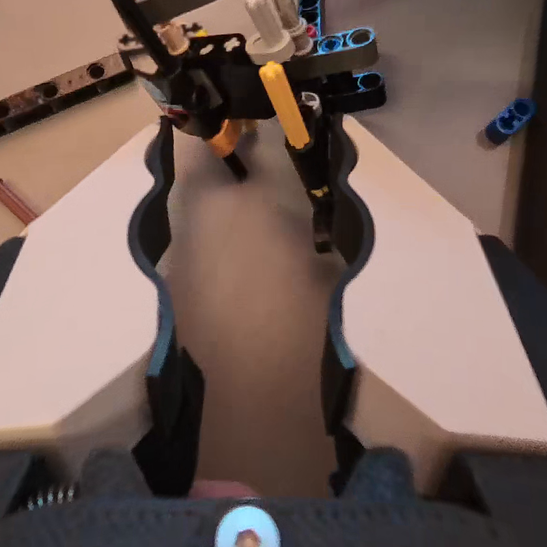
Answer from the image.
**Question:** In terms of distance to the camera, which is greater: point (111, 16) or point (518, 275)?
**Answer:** point (111, 16)

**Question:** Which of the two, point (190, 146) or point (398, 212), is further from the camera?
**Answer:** point (190, 146)

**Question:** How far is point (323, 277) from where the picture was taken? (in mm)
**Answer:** ~161 mm

